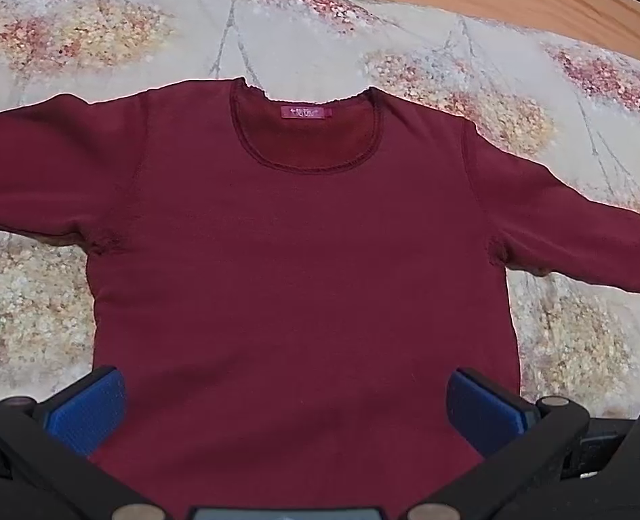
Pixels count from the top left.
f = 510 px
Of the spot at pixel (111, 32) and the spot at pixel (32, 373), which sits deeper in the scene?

the spot at pixel (111, 32)

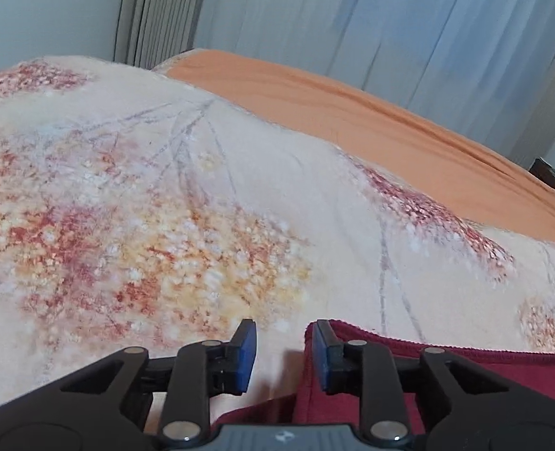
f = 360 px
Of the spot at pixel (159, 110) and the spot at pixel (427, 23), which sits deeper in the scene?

the spot at pixel (427, 23)

